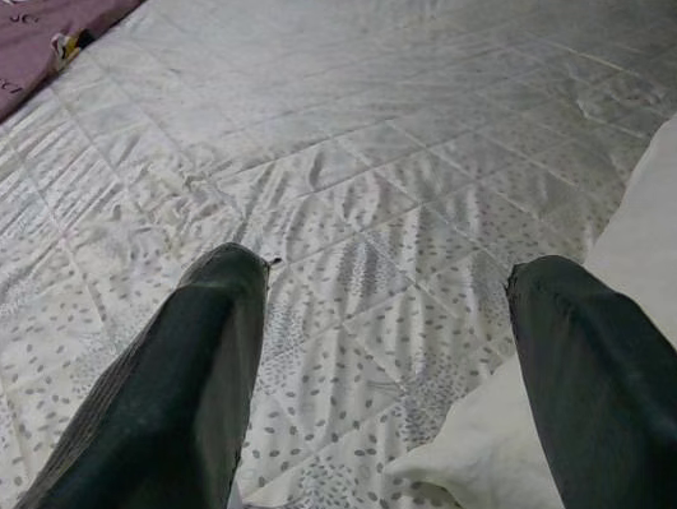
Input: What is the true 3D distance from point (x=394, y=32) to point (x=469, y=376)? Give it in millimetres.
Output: 763
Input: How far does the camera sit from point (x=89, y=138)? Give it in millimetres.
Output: 744
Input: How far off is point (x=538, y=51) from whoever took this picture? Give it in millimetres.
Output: 932
